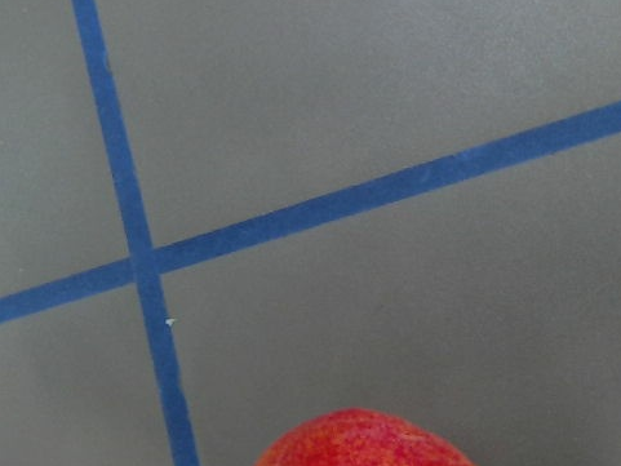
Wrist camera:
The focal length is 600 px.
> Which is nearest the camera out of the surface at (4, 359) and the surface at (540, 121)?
The surface at (540, 121)
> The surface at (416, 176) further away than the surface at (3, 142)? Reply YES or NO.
NO
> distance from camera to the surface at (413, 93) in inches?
8.3 inches
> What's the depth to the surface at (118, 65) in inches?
9.4 inches
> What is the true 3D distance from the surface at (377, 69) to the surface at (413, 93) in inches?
0.6 inches
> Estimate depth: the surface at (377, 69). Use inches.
8.5 inches
